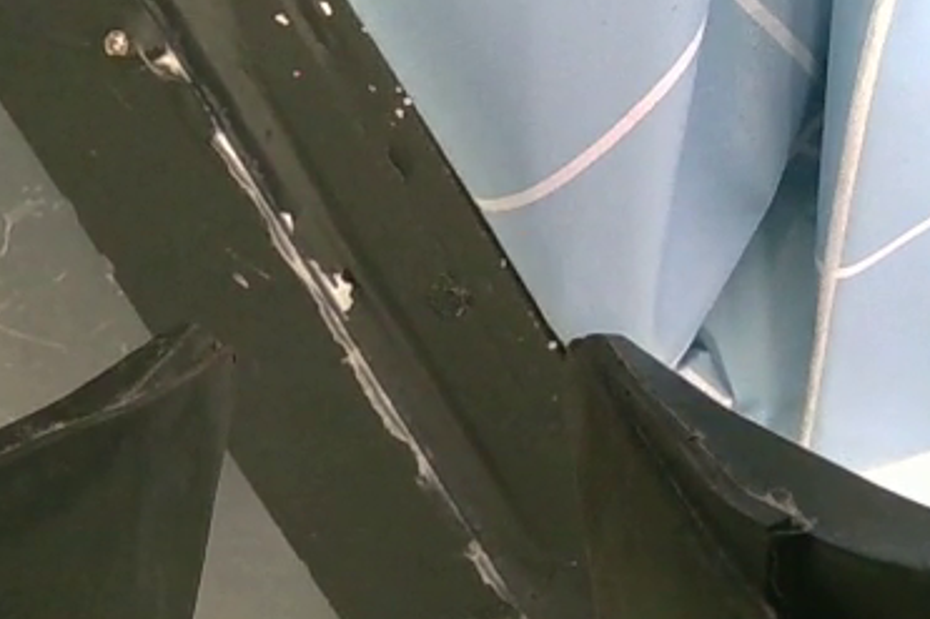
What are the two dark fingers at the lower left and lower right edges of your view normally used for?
Gripping and holding objects
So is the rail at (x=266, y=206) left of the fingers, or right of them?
My answer: left.
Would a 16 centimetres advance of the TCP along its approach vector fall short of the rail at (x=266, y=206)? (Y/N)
N.
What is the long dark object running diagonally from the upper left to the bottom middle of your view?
A worn bar or rail
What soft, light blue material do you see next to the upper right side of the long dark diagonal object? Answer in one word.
Fabric
